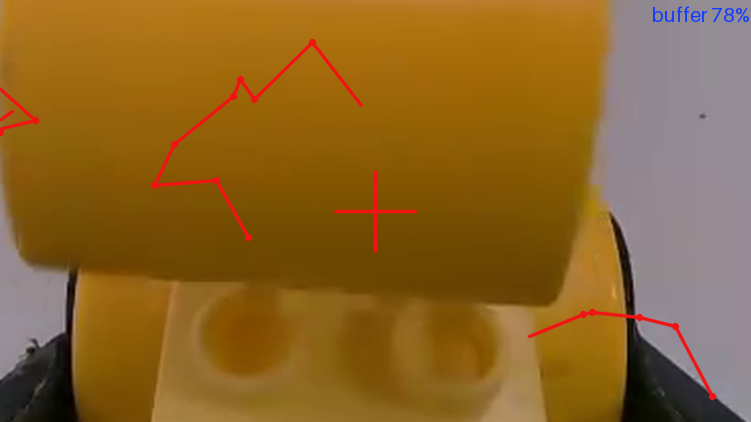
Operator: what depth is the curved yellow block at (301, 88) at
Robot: 4.6 centimeters or so.
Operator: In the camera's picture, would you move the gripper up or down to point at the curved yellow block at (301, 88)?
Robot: Head up to aim at the curved yellow block at (301, 88).
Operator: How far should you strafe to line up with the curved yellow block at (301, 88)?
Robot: Estimate: 0.2 centimeters to the left.
